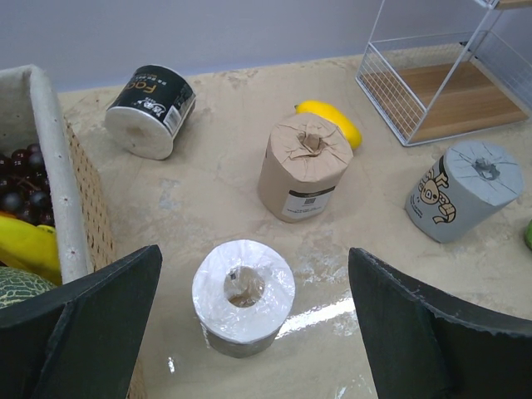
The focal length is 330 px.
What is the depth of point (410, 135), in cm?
55.4
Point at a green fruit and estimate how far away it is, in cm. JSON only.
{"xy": [21, 286], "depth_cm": 20.9}
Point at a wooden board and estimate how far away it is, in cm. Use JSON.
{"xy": [471, 104], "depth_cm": 64.7}
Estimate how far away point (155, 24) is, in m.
0.541
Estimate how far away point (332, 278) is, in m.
0.432
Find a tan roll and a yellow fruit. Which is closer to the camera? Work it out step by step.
Tan roll: at (309, 154), depth: about 39.3 cm
Yellow fruit: at (331, 112), depth: about 52.9 cm
Comparison: 39.3 < 52.9
Closer to the camera: tan roll
